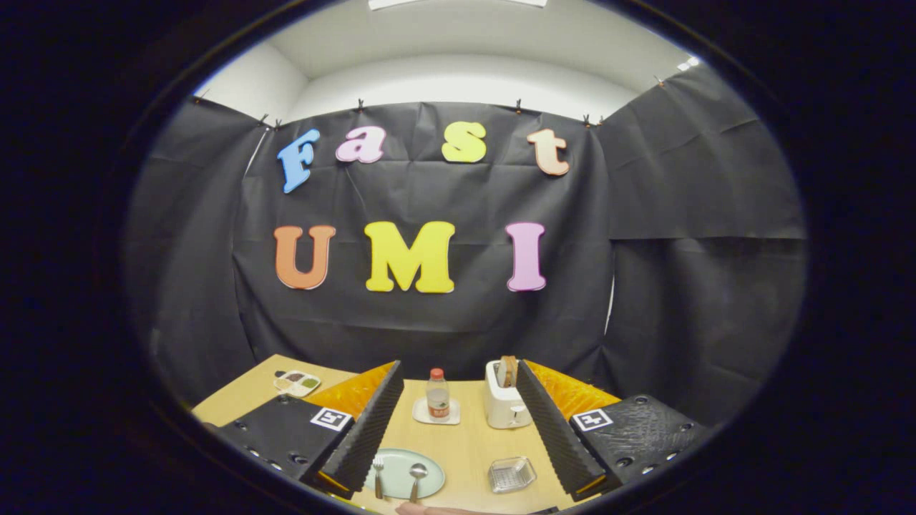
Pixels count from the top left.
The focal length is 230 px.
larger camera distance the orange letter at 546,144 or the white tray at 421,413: the orange letter
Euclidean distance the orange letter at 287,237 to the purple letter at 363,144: 62 cm
